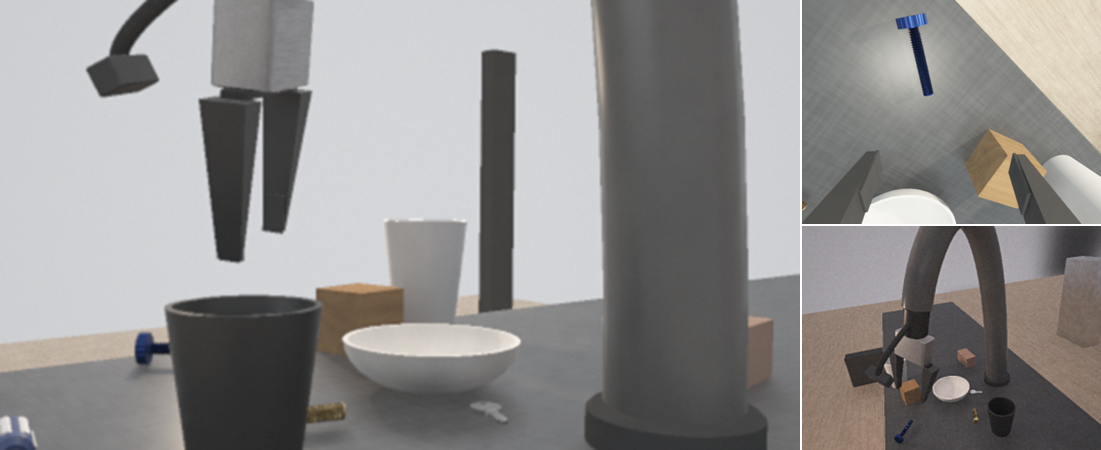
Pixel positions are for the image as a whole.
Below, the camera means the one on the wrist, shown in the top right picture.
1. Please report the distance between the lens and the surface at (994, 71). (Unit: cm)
roughly 21.5 cm
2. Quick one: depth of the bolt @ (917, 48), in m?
roughly 0.177 m
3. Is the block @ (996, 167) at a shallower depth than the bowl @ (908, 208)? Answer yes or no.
yes
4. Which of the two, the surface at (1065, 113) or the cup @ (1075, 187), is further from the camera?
the surface at (1065, 113)
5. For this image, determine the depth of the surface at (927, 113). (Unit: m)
roughly 0.220 m
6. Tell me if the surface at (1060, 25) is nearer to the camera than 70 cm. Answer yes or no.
no
